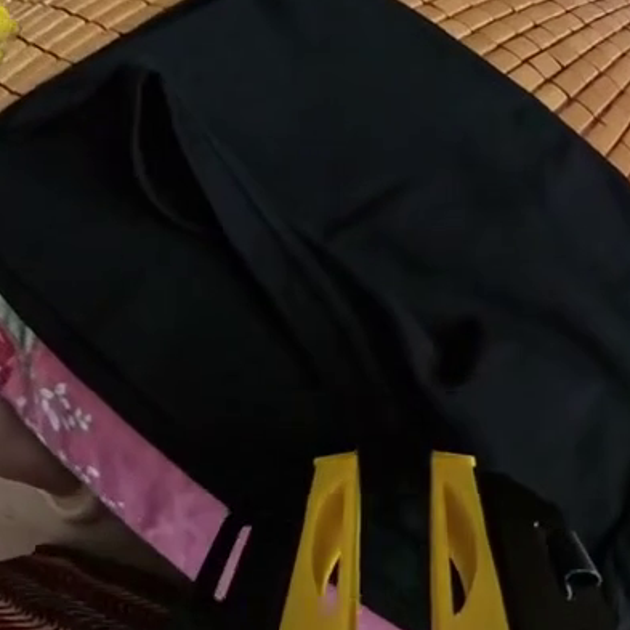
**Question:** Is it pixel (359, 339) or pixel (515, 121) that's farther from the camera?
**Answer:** pixel (515, 121)

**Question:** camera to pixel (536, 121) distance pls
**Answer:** 28.0cm

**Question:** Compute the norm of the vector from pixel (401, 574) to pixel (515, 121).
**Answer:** 28.0cm

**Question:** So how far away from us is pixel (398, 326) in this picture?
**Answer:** 19.8cm

